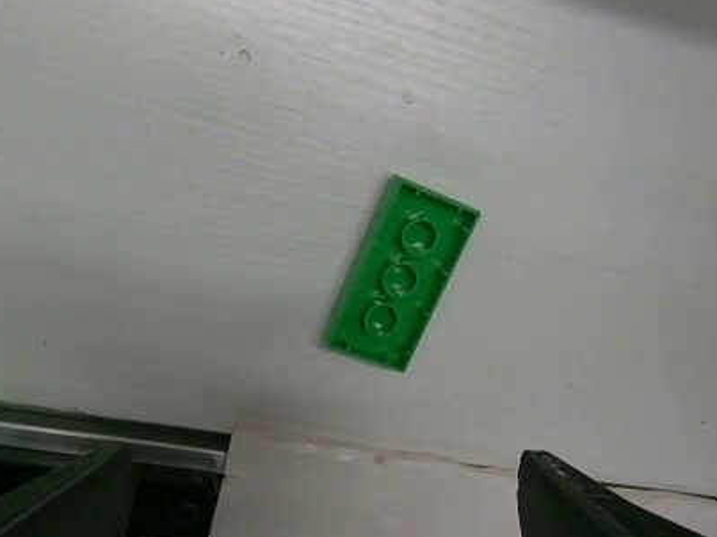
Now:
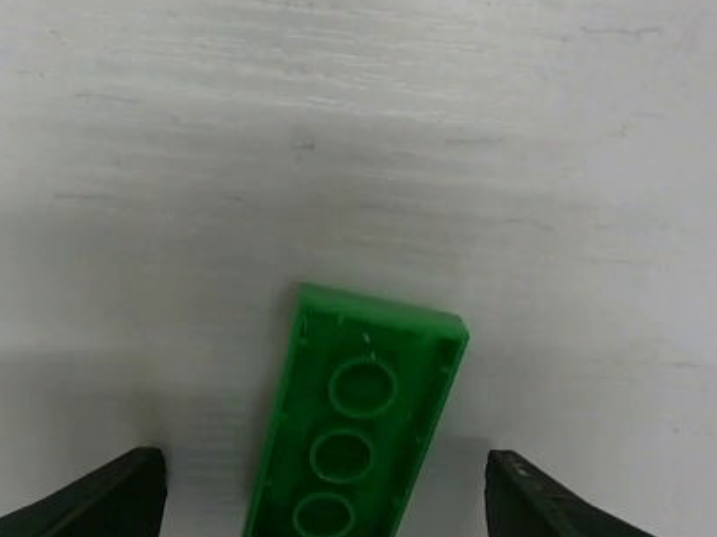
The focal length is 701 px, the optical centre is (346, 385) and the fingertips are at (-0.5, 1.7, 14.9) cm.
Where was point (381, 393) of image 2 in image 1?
[429, 242]
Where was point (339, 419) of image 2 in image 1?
[403, 254]
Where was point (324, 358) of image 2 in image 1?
[403, 215]
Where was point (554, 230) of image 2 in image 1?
[524, 169]
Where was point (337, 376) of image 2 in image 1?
[408, 227]
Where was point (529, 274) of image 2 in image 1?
[508, 192]
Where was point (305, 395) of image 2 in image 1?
[388, 236]
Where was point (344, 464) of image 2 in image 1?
[400, 285]
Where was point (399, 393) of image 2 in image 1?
[439, 243]
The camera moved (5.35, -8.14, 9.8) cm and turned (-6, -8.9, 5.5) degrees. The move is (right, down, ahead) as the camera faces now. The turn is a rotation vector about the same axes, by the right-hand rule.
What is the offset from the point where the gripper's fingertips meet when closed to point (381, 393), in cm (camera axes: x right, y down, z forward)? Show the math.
In image 1: (429, 242)
Lens distortion: small
Without the rotation = (429, 242) rotated by (6, 8.9, -5.5) degrees = (528, 145)
Disparity in y = 145 - 393 = -248 px
Pixels from centre = 145 - 385 = -240 px
Depth = (focal length * move down - pixels from centre * move ahead) / disparity = (701 * (-8.14) - (-240) * 9.8) / (-248) = (-5706.14 - (-2352)) / (-248) = -3354.14 / (-248) = 13.5 cm
Right of the camera = (x - centre x) * depth / focal length = (381 - 346) * 13.5 / 701 = 0.7 cm
Down from the camera = (y - centre y) * depth / focal length = (393 - 385) * 13.5 / 701 = 0.2 cm
From the fingertips = (right, down, depth) - fingertips = (0.7, 0.2, 13.5) - (-0.5, 1.7, 14.9) = (1.2, -1.5, -1.4) cm
Between the fingers? no
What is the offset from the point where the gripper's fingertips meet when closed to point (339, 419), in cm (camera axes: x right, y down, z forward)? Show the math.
In image 1: (403, 254)
Lens distortion: small
Without the rotation = (403, 254) rotated by (6, 8.9, -5.5) degrees = (501, 161)
Disparity in y = 161 - 419 = -258 px
Pixels from centre = 161 - 385 = -224 px
Depth = (focal length * move down - pixels from centre * move ahead) / disparity = (701 * (-8.14) - (-224) * 9.8) / (-258) = (-5706.14 - (-2195.2)) / (-258) = -3510.94 / (-258) = 13.6 cm
Right of the camera = (x - centre x) * depth / focal length = (339 - 346) * 13.6 / 701 = -0.1 cm
Down from the camera = (y - centre y) * depth / focal length = (419 - 385) * 13.6 / 701 = 0.7 cm
From the fingertips = (right, down, depth) - fingertips = (-0.1, 0.7, 13.6) - (-0.5, 1.7, 14.9) = (0.4, -1.0, -1.3) cm
Between the fingers? maybe
